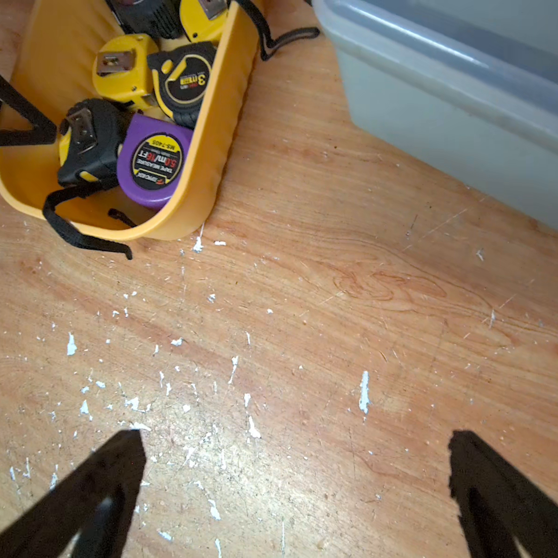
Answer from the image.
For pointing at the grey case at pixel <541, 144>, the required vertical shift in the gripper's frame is up.
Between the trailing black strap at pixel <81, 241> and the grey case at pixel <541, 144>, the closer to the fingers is the grey case.
